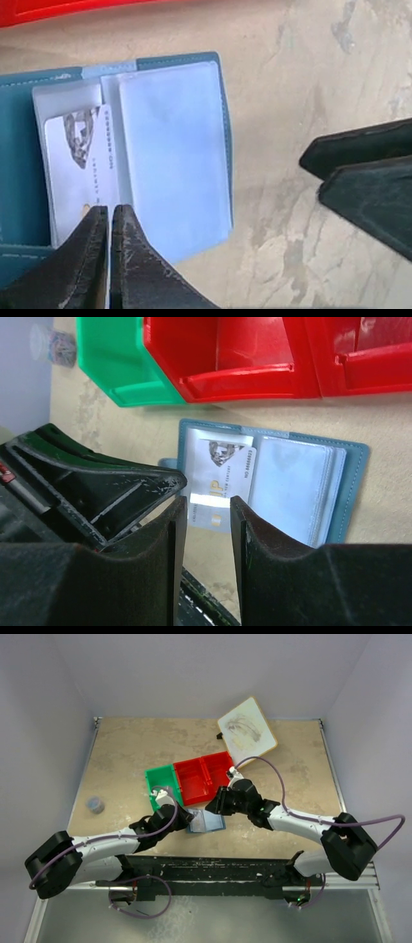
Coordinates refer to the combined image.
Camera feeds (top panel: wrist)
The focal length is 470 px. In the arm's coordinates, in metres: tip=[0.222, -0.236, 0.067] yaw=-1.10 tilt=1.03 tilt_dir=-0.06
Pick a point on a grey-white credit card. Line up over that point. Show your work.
Grey-white credit card: at (71, 161)
Going straight down, the gripper lands at: (55, 206)
Error right in the picture ≈ 0.008 m
Error up in the picture ≈ 0.016 m
Picture right, in the arm's axes = (cos(yaw), sin(yaw)) = (cos(-1.10), sin(-1.10)) = (0.454, -0.891)
Picture up, in the arm's axes = (-sin(yaw), cos(yaw)) = (0.891, 0.454)
Move = error right · picture right + error up · picture up = 0.008 · (0.454, -0.891) + 0.016 · (0.891, 0.454) = (0.018, 0.000) m
Target = tip + move = (0.222, -0.236) + (0.018, 0.000) = (0.240, -0.236) m
Distance to move = √(0.018² + 0.000²) = 0.018 m
Lined up already (within 0.02 m)? 0.018 < 0.02, so yes
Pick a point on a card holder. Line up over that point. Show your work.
Card holder: at (170, 156)
Going straight down, the gripper lands at: (55, 206)
Error right in the picture ≈ 0.066 m
Error up in the picture ≈ 0.017 m
Picture right, in the arm's axes = (cos(yaw), sin(yaw)) = (cos(-1.10), sin(-1.10)) = (0.454, -0.891)
Picture up, in the arm's axes = (-sin(yaw), cos(yaw)) = (0.891, 0.454)
Move = error right · picture right + error up · picture up = 0.066 · (0.454, -0.891) + 0.017 · (0.891, 0.454) = (0.045, -0.051) m
Target = tip + move = (0.222, -0.236) + (0.045, -0.051) = (0.267, -0.287) m
Distance to move = √(0.045² + (-0.051)²) = 0.068 m
Lined up already (within 0.02 m)? 0.068 ≥ 0.02, so no
